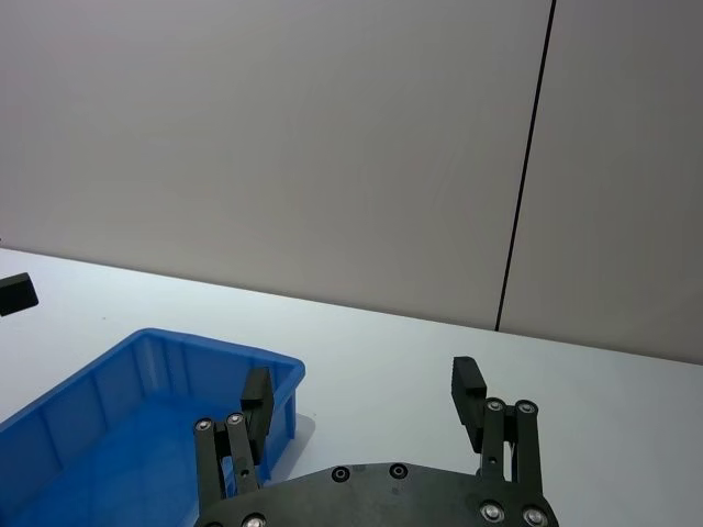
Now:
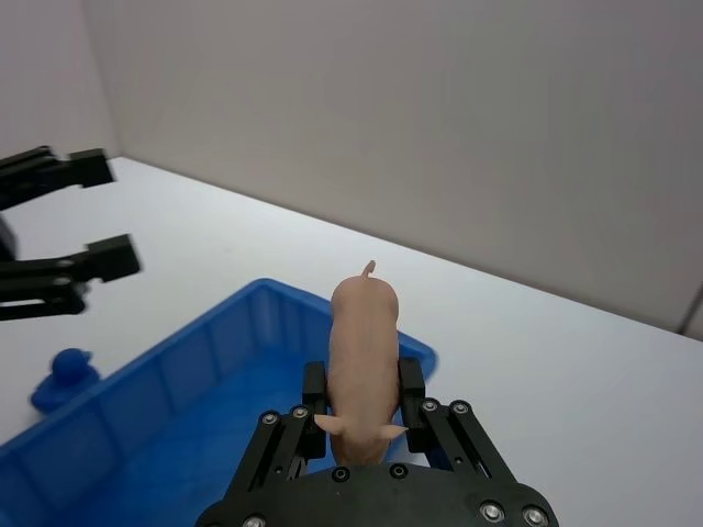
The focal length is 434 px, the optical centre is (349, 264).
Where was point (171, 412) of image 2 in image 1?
[57, 467]
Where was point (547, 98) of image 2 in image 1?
[371, 161]
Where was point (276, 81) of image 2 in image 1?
[142, 158]
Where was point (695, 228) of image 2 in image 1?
[487, 249]
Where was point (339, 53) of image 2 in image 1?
[201, 132]
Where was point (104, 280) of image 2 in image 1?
[4, 315]
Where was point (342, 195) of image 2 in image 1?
[215, 256]
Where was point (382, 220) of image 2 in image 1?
[254, 273]
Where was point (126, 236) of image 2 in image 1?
[25, 276]
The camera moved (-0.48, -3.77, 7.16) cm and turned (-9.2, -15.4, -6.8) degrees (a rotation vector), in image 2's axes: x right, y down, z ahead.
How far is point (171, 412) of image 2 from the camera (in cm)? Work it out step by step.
Match in image 1: (57, 467)
Lens distortion: small
With the camera's turn undone = (57, 467) rotated by (9.2, 15.4, 6.8) degrees = (199, 345)
Disparity in y = 345 - 412 = -67 px
Pixels from centre = 345 - 264 = 81 px
Depth = (focal length * move down - pixels from centre * move ahead) / disparity = (434 * (-3.77) - 81 * 7.16) / (-67) = (-1636.18 - 579.96) / (-67) = -2216.14 / (-67) = 33.1 cm
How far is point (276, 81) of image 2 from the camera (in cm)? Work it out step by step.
Match in image 1: (142, 158)
Lens distortion: small
With the camera's turn undone = (142, 158) rotated by (9.2, 15.4, 6.8) degrees = (282, 76)
Disparity in x = 282 - 276 = 6 px, too small to triangulate
Depth by eye: about 58.0 cm
